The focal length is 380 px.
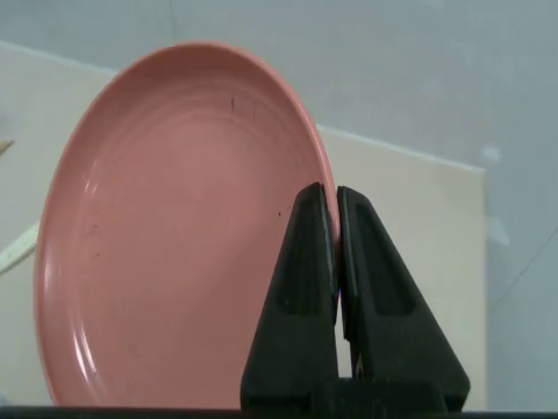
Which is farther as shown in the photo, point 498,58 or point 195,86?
point 498,58

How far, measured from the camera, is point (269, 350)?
7.0cm

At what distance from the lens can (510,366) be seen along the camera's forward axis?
0.88m

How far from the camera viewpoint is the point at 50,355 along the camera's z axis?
7.05 inches

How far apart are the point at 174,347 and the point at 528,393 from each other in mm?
1107

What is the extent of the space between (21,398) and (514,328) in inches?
34.96

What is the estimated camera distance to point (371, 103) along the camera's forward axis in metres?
0.63

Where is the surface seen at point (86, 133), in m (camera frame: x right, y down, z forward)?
(-0.091, -0.036, 0.186)

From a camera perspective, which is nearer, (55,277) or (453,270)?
(55,277)

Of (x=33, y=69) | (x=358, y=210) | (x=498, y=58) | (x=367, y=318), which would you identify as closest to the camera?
(x=367, y=318)

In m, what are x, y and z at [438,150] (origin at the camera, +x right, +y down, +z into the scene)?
(0.273, -0.100, 0.632)

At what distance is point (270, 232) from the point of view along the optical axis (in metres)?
0.14

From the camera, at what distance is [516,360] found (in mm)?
872

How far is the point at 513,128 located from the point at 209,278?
22.72 inches

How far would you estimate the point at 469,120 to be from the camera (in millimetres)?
580

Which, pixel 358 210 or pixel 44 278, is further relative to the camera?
pixel 44 278

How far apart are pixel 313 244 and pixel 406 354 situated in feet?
0.11

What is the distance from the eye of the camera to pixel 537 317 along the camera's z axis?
0.76 m

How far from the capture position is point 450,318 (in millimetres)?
470

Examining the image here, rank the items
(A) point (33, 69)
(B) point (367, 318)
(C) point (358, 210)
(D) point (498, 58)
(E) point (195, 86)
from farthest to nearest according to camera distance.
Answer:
(A) point (33, 69)
(D) point (498, 58)
(E) point (195, 86)
(C) point (358, 210)
(B) point (367, 318)

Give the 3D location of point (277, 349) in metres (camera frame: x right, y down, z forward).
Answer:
(0.000, 0.026, 0.071)

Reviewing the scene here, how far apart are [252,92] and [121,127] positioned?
0.07 metres
